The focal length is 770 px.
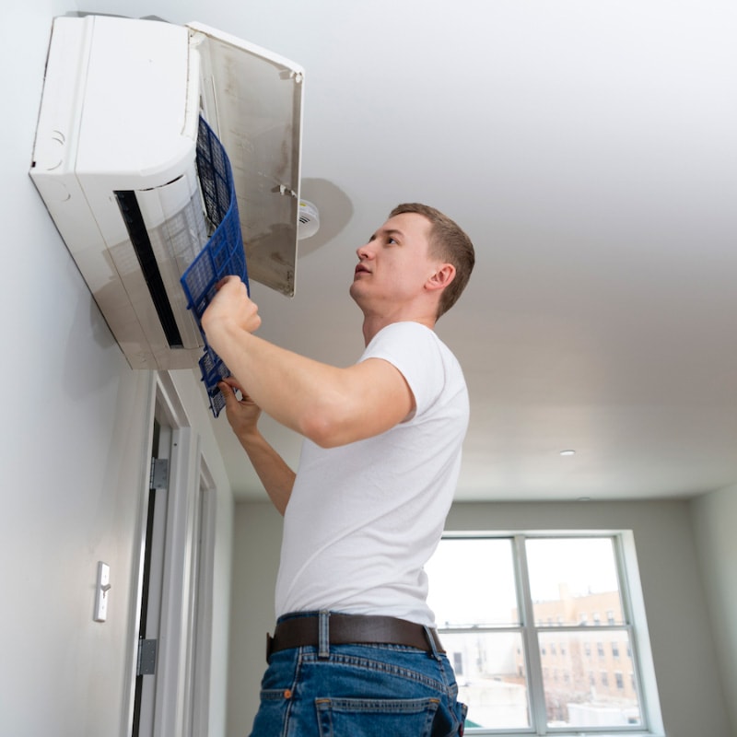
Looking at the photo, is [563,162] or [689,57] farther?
[563,162]

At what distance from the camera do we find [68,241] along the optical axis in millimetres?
1317

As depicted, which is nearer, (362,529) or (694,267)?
(362,529)

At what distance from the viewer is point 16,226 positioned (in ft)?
3.59

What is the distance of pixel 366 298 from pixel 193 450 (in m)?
1.77

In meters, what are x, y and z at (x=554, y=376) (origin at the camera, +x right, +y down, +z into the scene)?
(0.88, 0.04, 3.64)

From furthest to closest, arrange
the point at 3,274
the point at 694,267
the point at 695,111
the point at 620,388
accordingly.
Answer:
the point at 620,388 > the point at 694,267 > the point at 695,111 > the point at 3,274

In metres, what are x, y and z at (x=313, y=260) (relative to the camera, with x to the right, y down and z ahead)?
(-0.18, -0.36, 2.57)

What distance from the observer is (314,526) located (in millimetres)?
1100

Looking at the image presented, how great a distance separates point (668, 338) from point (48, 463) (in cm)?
269

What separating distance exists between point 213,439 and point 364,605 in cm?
329

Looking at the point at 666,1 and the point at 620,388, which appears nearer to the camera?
the point at 666,1

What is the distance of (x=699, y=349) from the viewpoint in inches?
133

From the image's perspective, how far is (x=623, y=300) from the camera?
9.47 ft

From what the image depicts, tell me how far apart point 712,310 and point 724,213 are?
2.38ft

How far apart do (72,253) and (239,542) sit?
16.9ft

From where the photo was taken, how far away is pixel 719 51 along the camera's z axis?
171cm

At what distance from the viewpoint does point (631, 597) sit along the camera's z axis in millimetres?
6504

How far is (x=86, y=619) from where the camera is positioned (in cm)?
153

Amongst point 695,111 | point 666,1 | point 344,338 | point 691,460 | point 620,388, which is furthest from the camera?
point 691,460

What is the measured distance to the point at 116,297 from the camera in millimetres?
1488

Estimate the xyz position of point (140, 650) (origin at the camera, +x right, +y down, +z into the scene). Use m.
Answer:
(-0.80, 0.99, 2.68)

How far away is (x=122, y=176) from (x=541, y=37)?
98cm
